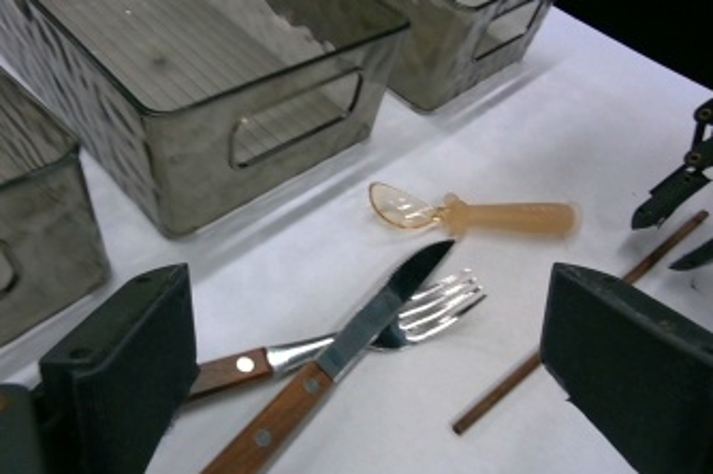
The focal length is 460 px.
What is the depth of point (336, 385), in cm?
19.8
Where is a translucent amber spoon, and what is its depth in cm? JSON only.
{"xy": [526, 218], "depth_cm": 26.2}
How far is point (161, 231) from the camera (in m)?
0.223
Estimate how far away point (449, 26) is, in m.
0.275
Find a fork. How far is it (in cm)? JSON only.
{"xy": [445, 299], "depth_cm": 23.4}
